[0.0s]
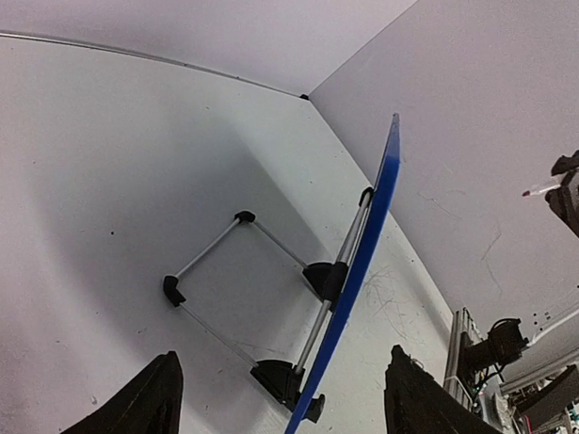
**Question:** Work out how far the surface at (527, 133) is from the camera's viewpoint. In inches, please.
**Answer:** 24.5 inches from the camera.

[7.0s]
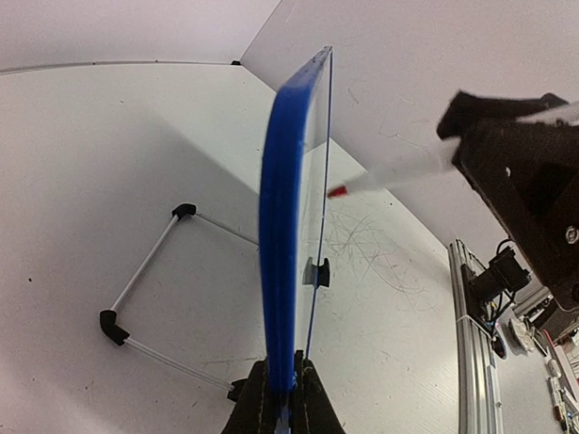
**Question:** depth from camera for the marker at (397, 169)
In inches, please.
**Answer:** I'd say 3.6 inches.

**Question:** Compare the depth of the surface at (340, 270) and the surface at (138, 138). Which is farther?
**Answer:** That would be the surface at (340, 270).

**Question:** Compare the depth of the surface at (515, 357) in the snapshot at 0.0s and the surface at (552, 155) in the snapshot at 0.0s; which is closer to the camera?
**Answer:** the surface at (515, 357) in the snapshot at 0.0s

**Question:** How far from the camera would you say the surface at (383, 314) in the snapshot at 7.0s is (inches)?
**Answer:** 15.1 inches or so.

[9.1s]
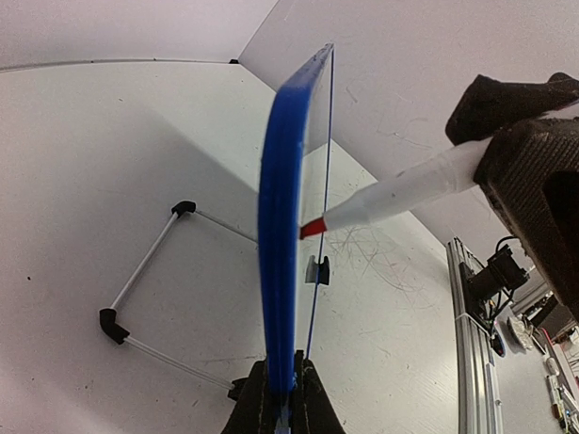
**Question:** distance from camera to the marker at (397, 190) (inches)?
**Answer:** Approximately 2.5 inches.

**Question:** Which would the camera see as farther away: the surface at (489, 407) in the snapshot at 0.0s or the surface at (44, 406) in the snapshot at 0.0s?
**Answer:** The surface at (489, 407) in the snapshot at 0.0s is the more distant one.

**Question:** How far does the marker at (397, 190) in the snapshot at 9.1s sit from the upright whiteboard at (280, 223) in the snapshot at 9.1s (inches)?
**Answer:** ~1.2 inches

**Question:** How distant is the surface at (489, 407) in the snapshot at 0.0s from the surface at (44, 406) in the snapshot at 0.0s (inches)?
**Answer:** Just about 32.9 inches.

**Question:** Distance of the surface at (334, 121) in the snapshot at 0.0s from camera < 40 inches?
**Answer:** Yes

